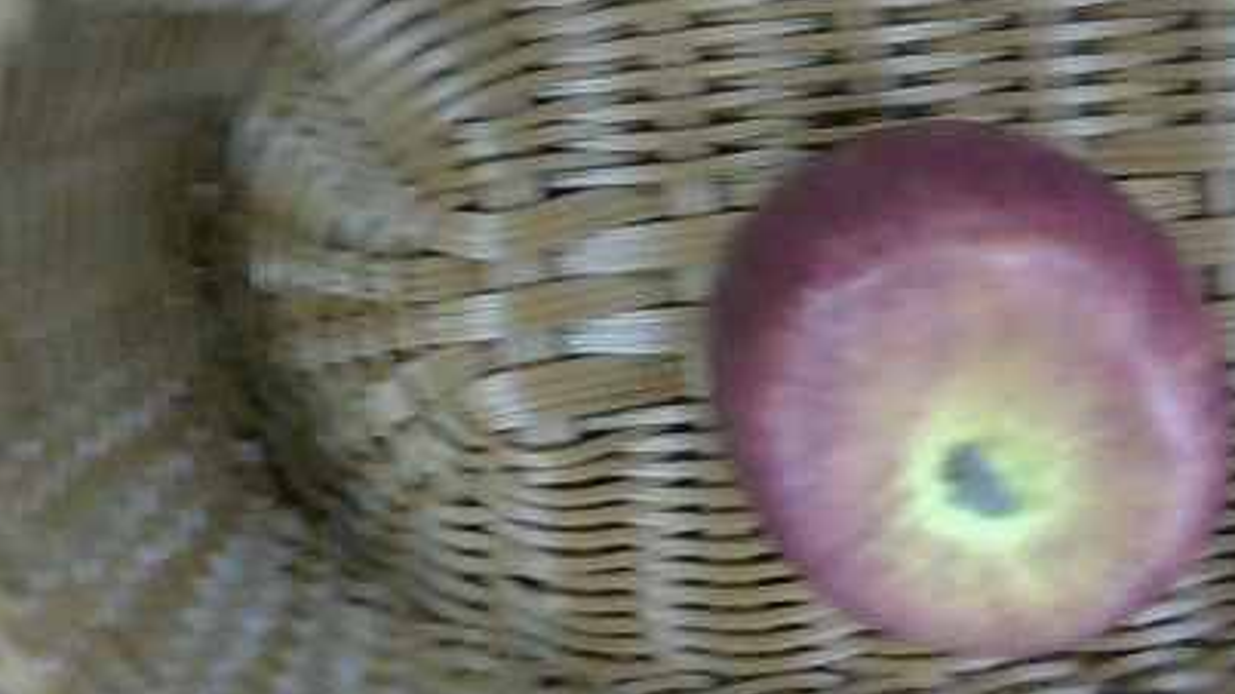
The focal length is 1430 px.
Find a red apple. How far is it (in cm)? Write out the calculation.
Location: (963, 351)
Opposite edges: (871, 135), (1074, 643)
Apparent span = sqrt((1074 - 871)^2 + (643 - 135)^2) = 547 px
Actual span ≈ 7.8 cm
Depth = focal length * actual span / apparent span = 1430 * 7.8 / 547 = 20.4 cm
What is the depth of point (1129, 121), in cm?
25.0
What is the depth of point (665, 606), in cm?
26.8
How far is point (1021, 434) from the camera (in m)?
0.19
